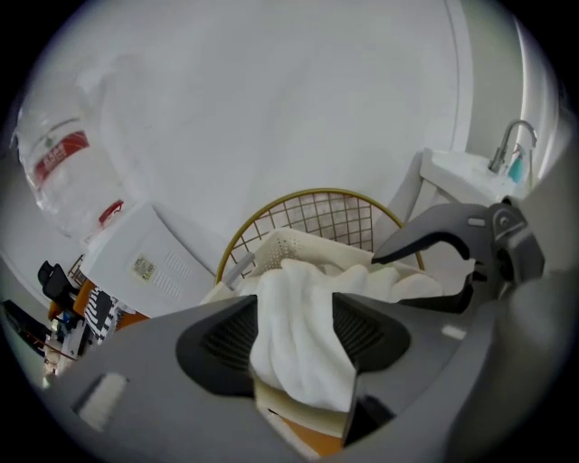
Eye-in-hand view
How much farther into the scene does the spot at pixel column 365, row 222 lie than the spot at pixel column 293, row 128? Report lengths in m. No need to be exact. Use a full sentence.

The front-to-back separation from the spot at pixel column 293, row 128 back to the spot at pixel column 365, row 222 is 0.14 metres.

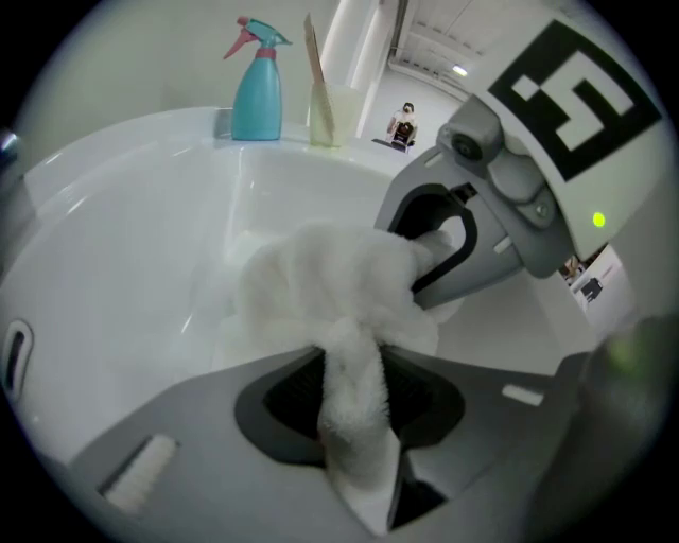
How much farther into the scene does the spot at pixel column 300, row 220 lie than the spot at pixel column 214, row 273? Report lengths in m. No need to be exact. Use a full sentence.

The front-to-back separation from the spot at pixel column 214, row 273 back to the spot at pixel column 300, row 220 is 0.06 metres.

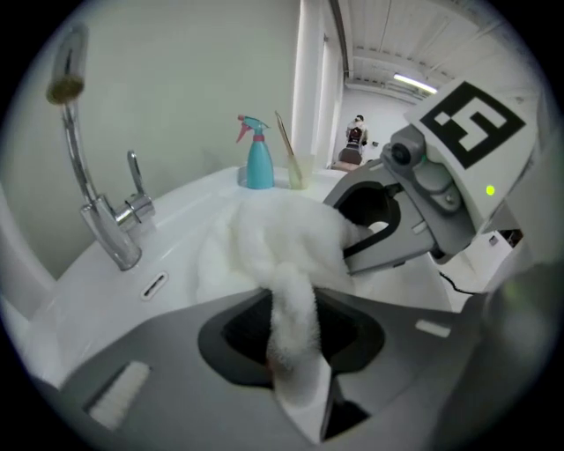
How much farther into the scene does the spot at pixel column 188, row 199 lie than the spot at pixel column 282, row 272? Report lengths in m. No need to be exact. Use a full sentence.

The front-to-back separation from the spot at pixel column 282, row 272 back to the spot at pixel column 188, row 199 is 0.15 metres.

